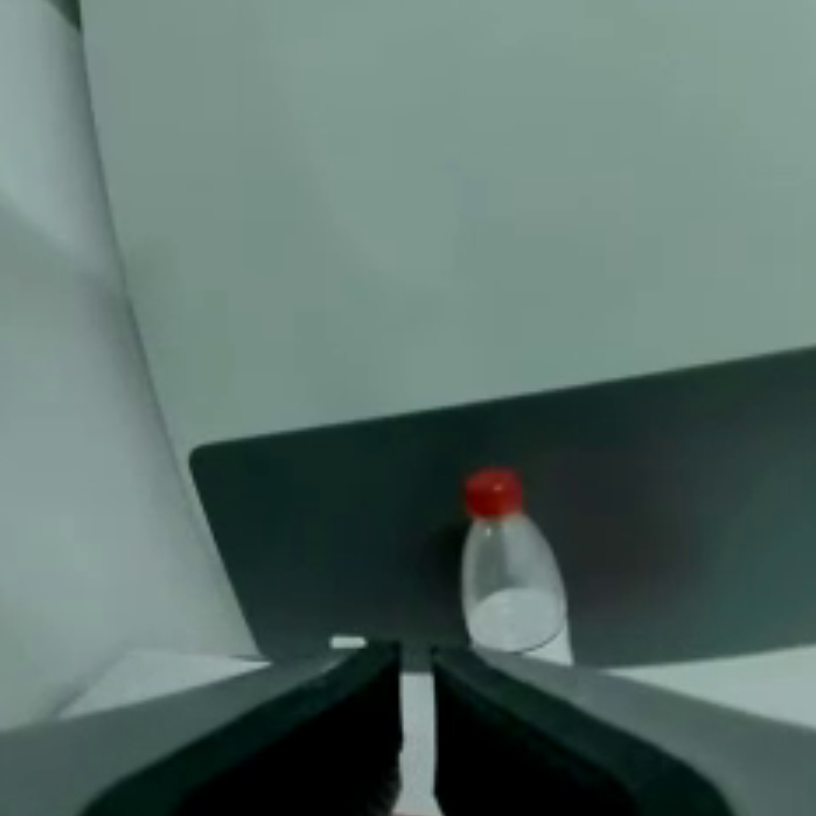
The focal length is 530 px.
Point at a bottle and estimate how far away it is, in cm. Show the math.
Location: (516, 593)
Endpoints: (464, 565), (555, 565)
Size in the image = 555 - 464 = 91 px
True size: about 5.2 cm
Distance = focal length * true size / size in the image = 530 * 5.2 / 91 = 30.3 cm
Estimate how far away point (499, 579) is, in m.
0.28
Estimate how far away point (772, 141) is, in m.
0.41
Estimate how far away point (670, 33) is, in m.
0.41
